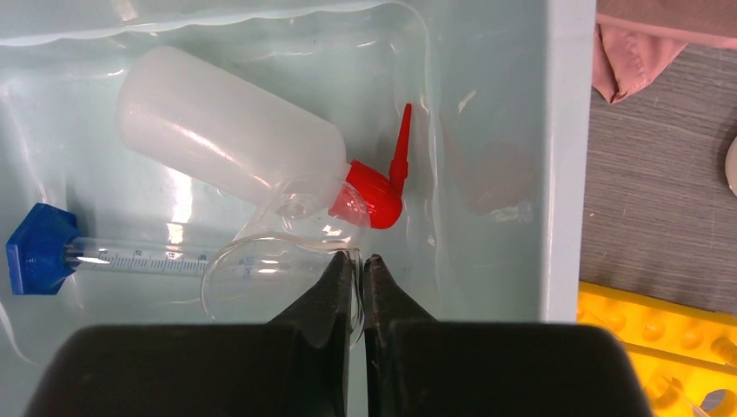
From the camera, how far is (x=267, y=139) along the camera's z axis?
0.18 metres

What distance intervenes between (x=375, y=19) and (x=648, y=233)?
237mm

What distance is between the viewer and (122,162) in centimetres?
22.9

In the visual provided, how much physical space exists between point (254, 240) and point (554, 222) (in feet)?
0.41

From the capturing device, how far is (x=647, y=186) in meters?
0.25

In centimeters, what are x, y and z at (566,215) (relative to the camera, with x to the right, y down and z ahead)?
(5.5, 0.1, 10.2)

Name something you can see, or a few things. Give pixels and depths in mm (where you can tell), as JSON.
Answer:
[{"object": "blue-capped tube", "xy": [53, 252], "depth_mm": 209}, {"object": "tiny clear beaker", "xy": [261, 282]}, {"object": "white red-nozzled squeeze bottle", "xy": [235, 148], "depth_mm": 182}]

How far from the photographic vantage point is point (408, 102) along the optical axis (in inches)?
8.58

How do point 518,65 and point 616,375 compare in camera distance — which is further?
point 518,65

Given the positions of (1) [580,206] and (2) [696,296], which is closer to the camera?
(1) [580,206]

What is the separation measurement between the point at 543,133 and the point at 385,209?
0.11 m

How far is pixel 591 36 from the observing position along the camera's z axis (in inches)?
3.48

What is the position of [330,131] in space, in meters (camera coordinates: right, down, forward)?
(-0.017, -0.043, 0.197)

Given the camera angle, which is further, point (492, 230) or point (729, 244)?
point (729, 244)

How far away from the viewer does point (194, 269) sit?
246 mm

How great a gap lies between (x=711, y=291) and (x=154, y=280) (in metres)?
0.41

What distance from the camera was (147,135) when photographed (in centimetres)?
17.8

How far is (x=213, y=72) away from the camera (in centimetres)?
18.4
